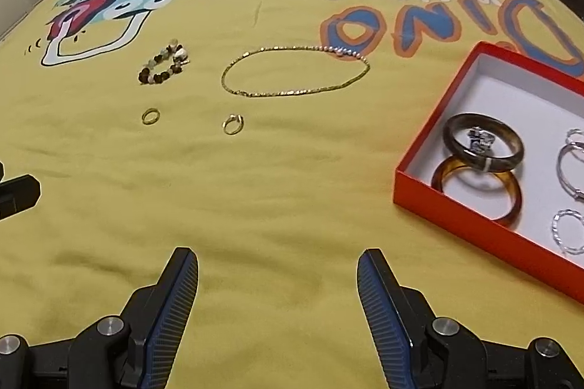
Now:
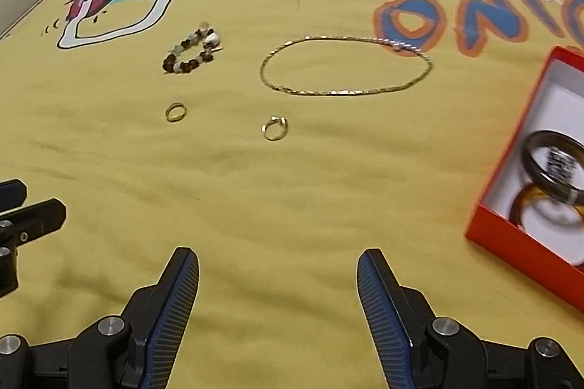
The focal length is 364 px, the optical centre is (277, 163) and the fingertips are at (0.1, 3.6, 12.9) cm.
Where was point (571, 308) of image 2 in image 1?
[495, 259]
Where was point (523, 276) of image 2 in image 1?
[447, 233]
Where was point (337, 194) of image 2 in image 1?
[282, 173]
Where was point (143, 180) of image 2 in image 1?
[126, 174]
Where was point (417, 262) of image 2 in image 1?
[346, 224]
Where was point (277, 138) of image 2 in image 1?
[234, 133]
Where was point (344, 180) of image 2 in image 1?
[288, 162]
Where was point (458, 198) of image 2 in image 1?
[385, 172]
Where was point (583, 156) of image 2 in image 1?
[504, 132]
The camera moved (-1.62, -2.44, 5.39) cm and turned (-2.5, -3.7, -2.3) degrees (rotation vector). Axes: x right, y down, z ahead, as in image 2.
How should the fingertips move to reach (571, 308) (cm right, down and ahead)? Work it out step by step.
Match in image 1: (495, 259)
Lens distortion: too large to triangulate
Depth ≈ 15.1 cm
Right of the camera ≈ 17.6 cm
Down from the camera ≈ 8.8 cm
Offset = (right, down, depth) - fingertips = (17.6, 8.8, 15.1) - (0.1, 3.6, 12.9) = (17.5, 5.2, 2.2) cm
Is that point where the fingertips would close? no
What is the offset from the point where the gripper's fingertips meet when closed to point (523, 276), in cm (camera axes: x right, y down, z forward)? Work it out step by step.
Match in image 1: (447, 233)
Lens distortion: too large to triangulate
Depth ≈ 17.5 cm
Right of the camera ≈ 14.8 cm
Down from the camera ≈ 6.9 cm
Offset = (right, down, depth) - fingertips = (14.8, 6.9, 17.5) - (0.1, 3.6, 12.9) = (14.7, 3.3, 4.6) cm
Is that point where the fingertips would close? no
